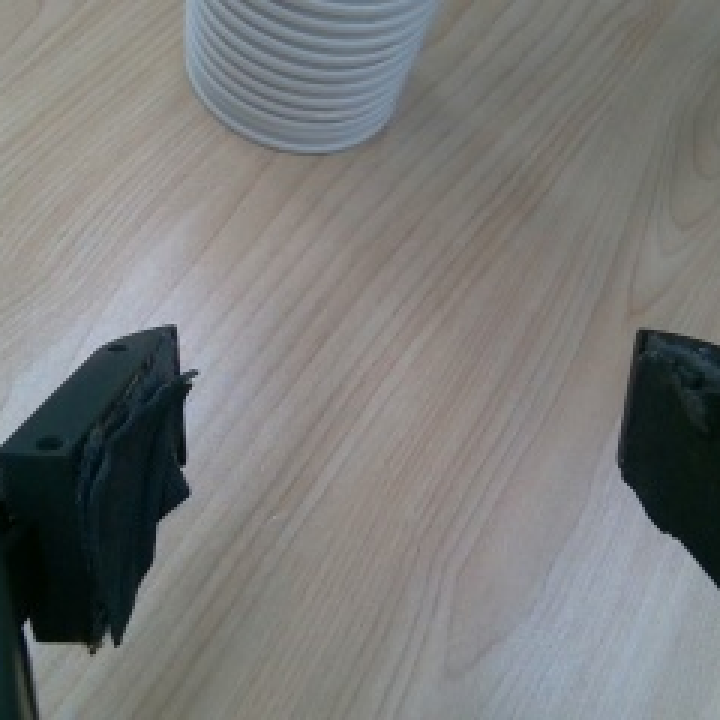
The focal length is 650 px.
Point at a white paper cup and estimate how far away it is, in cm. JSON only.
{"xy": [301, 64], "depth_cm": 17.6}
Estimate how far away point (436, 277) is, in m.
0.20
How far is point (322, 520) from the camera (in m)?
0.17
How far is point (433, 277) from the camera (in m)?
0.20
